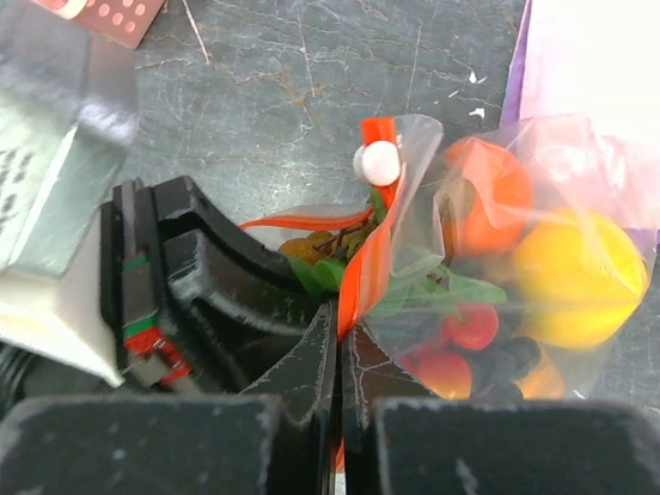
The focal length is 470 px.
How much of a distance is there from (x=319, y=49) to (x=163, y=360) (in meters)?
0.30

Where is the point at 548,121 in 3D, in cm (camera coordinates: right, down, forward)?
(15.0, -8.7, 31.5)

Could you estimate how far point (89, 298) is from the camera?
10.9 cm

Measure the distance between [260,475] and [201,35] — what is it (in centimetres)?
39.2

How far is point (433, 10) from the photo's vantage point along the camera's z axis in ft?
1.09

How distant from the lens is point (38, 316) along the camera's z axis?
0.296 feet

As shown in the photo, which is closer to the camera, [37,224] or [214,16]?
[37,224]

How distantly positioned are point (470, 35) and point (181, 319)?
30.4 centimetres

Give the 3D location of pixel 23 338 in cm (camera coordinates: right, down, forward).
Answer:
(-6.0, 1.8, 9.2)

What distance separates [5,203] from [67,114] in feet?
0.06

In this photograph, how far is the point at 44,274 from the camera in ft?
0.30

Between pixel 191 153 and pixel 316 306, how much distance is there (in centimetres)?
25.2

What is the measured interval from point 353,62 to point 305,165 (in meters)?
0.08

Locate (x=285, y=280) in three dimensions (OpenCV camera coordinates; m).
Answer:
(-0.015, 0.011, 0.162)

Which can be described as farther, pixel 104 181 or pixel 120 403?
pixel 104 181

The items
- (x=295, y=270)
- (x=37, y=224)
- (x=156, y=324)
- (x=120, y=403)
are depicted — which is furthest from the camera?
(x=295, y=270)

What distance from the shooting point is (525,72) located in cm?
31.7

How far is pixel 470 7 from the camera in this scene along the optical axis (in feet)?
1.07

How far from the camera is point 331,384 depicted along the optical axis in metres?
0.09

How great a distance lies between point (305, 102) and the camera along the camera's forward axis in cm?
35.4

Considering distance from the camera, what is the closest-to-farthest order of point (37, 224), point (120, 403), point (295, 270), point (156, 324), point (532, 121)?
point (120, 403)
point (37, 224)
point (156, 324)
point (295, 270)
point (532, 121)

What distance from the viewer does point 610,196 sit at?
0.996 ft

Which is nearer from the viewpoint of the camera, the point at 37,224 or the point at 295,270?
the point at 37,224
